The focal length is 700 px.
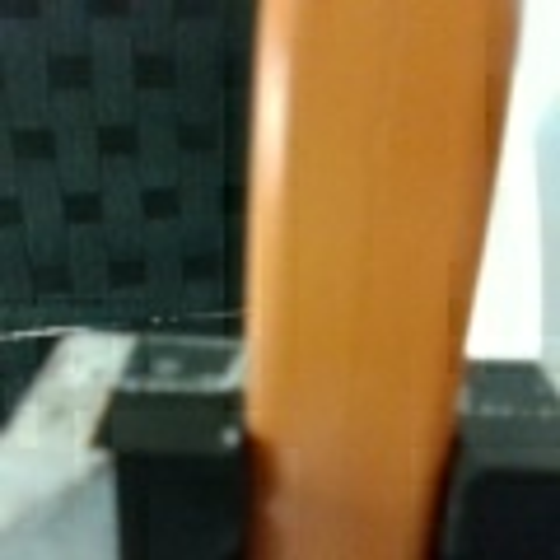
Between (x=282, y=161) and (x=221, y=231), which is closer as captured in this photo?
(x=282, y=161)

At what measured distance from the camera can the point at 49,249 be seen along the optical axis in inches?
27.33

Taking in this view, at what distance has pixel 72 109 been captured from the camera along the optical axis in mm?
652

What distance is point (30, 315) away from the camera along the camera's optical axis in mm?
717

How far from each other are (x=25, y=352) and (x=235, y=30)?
0.383 metres

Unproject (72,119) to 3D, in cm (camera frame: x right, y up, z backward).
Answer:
(-21.1, 16.8, -65.4)

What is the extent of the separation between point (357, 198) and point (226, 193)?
0.678 meters

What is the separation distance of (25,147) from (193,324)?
23.9cm

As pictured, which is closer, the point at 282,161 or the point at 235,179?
the point at 282,161

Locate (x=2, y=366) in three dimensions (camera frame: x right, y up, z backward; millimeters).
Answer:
(-307, -66, -732)

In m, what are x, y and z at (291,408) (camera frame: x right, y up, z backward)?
(-0.001, -0.008, -0.053)

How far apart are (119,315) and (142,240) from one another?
0.085 metres

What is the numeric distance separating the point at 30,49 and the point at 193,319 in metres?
0.298

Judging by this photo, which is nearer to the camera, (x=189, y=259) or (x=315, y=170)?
(x=315, y=170)

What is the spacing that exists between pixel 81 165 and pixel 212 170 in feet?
0.401

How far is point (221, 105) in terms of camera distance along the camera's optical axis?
0.674 m

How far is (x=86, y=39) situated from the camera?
63.2 centimetres

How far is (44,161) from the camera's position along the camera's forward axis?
663mm

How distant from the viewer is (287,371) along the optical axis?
2.02 inches

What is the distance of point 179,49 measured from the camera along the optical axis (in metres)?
0.648

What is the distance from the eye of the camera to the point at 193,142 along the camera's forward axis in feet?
2.241
